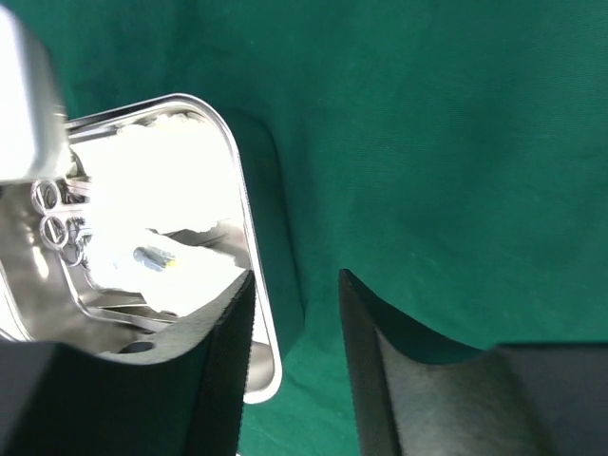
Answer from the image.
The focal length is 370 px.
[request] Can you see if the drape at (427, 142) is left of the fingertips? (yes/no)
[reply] no
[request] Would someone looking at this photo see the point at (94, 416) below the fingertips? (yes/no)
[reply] yes
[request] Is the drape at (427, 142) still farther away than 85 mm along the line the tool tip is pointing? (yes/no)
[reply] no
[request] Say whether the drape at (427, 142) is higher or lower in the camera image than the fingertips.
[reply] higher
